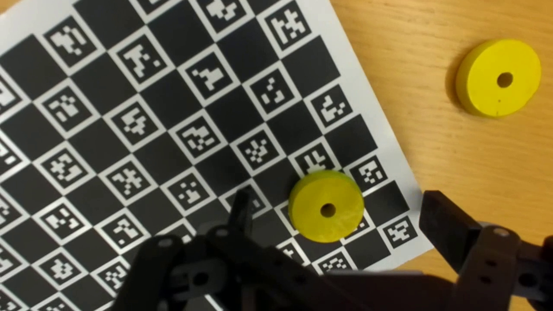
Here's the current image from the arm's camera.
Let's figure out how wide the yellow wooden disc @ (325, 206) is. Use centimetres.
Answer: 3.6 cm
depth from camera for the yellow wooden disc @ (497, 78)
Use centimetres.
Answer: 15.6 cm
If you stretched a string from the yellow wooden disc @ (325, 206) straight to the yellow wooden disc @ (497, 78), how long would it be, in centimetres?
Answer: 10.5 cm
